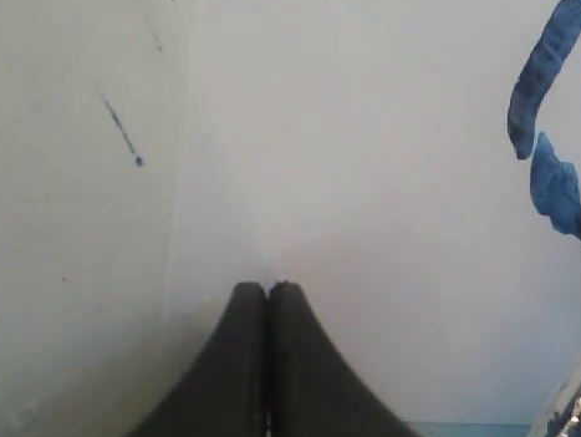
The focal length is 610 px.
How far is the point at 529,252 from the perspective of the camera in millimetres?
215

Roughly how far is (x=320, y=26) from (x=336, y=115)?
2.6cm

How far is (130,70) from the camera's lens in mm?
124

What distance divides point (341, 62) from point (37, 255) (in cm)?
10.0

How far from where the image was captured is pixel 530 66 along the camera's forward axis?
245 mm

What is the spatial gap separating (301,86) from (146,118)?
48 millimetres

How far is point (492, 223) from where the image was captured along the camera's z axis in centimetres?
20.4

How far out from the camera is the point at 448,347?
17.6 centimetres

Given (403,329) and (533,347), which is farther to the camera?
(533,347)

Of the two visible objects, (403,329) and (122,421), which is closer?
(122,421)

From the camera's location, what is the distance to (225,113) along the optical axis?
0.454 ft

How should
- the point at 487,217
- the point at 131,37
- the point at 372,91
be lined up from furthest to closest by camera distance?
the point at 487,217 > the point at 372,91 > the point at 131,37

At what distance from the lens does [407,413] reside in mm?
159

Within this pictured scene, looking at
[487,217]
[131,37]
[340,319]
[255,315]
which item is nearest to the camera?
[255,315]

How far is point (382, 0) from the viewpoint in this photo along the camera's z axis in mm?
188

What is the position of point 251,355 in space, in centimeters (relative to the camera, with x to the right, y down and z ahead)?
(-0.6, 2.0, 9.0)

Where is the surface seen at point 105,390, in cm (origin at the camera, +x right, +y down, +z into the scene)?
(-3.2, 3.0, 10.9)

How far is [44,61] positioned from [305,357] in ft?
0.238

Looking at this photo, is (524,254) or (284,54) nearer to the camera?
(284,54)

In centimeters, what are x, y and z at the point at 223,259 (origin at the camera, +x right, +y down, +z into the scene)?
(-1.4, 0.9, 13.1)

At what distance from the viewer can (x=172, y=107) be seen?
129 millimetres

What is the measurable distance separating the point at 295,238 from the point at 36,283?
2.39 inches
